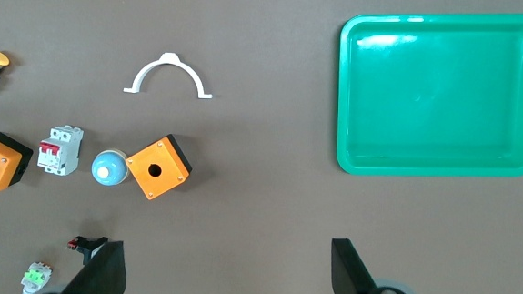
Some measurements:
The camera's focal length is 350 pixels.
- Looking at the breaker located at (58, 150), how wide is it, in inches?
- 2.5 in
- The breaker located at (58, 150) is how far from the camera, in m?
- 0.568 m
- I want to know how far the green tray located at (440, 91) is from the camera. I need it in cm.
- 59.2 cm
